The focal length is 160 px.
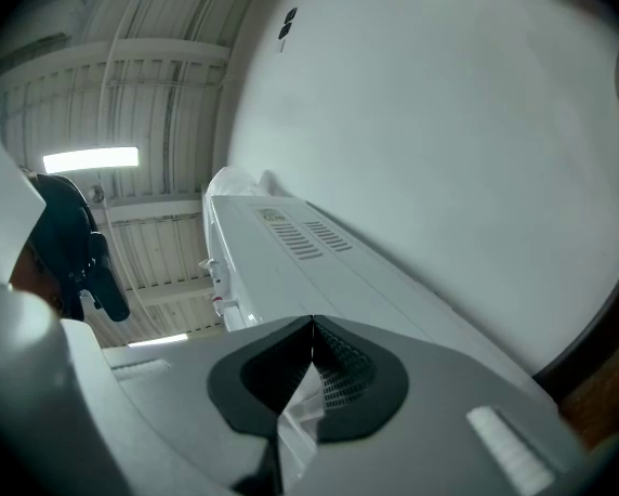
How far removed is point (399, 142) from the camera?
0.262m

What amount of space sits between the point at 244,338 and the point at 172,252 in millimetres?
3076

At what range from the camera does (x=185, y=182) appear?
1.827m

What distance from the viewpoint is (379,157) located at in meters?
0.304

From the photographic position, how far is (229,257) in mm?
209

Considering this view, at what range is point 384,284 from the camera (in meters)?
0.234

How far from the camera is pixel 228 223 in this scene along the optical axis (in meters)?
0.276

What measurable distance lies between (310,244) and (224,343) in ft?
0.743

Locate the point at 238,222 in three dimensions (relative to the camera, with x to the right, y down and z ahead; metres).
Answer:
(-0.130, -0.045, 0.286)

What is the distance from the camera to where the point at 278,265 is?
0.715ft

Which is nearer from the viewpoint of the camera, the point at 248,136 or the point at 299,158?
the point at 299,158

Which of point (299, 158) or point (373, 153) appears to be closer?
point (373, 153)

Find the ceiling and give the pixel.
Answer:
[134,95]

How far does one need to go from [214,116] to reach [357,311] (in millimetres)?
2558

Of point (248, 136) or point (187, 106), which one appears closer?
point (248, 136)

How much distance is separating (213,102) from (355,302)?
258.6 cm

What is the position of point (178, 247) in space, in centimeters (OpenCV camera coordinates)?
(-211.2, 2.1, 225.9)

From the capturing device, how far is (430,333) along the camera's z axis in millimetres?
156
